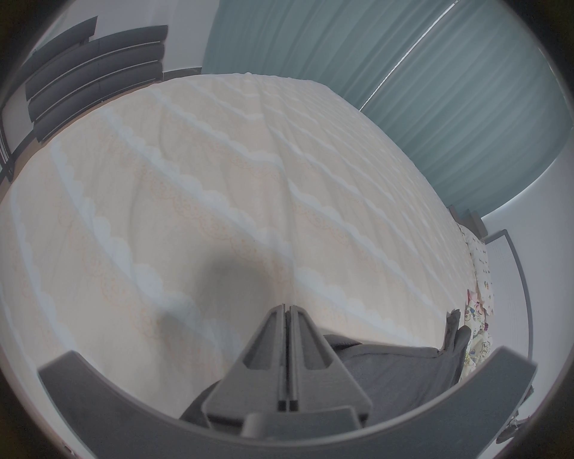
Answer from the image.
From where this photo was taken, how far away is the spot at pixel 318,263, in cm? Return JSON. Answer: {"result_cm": 13.1}
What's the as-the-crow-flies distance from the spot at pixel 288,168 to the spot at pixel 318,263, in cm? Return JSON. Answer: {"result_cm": 11.1}
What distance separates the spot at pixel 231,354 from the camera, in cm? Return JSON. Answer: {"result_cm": 7.6}
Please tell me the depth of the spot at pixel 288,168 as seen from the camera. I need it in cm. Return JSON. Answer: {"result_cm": 17.3}
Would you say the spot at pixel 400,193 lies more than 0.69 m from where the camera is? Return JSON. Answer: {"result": false}
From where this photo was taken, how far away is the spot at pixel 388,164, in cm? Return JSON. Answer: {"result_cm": 39.1}
